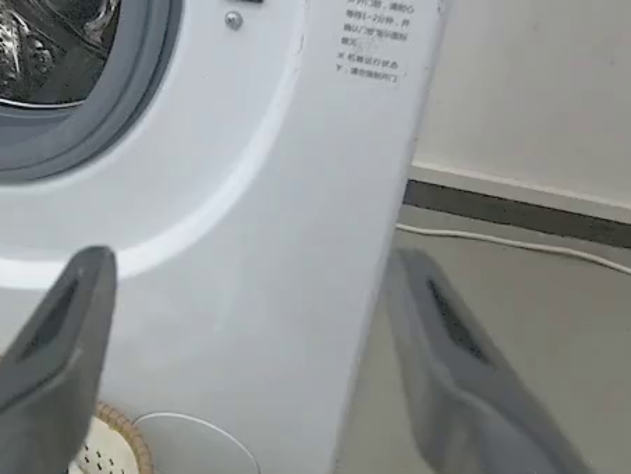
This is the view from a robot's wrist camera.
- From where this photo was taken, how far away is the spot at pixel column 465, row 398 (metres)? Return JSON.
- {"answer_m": 0.085}
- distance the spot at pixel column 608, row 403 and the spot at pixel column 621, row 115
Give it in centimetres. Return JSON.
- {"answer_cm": 34.6}
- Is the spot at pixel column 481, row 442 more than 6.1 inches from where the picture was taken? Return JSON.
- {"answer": false}
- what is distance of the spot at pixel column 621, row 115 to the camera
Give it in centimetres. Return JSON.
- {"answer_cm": 86.8}
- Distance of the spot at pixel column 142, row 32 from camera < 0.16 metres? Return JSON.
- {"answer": false}
